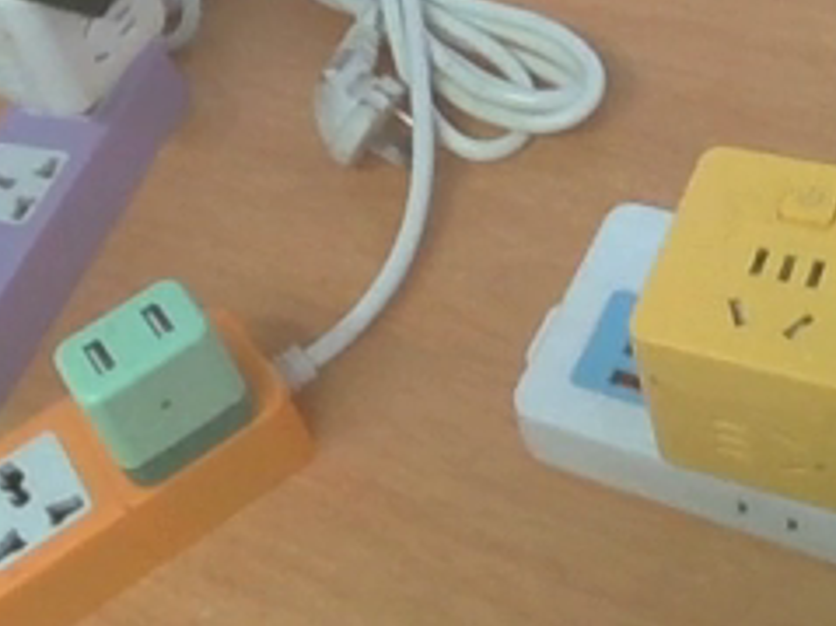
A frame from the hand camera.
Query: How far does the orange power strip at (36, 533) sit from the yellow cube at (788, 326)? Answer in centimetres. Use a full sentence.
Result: The estimated distance from the orange power strip at (36, 533) to the yellow cube at (788, 326) is 21.4 centimetres.
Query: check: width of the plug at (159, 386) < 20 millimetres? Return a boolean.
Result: false
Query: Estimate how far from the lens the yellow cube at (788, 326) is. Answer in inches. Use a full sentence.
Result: Along the camera's viewing axis, the yellow cube at (788, 326) is 11.7 inches out.
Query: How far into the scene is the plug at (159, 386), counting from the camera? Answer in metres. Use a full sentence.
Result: The plug at (159, 386) lies at roughly 0.363 metres from the camera.
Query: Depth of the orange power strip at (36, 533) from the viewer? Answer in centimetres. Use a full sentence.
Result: From the lens, the orange power strip at (36, 533) is about 38.7 centimetres away.
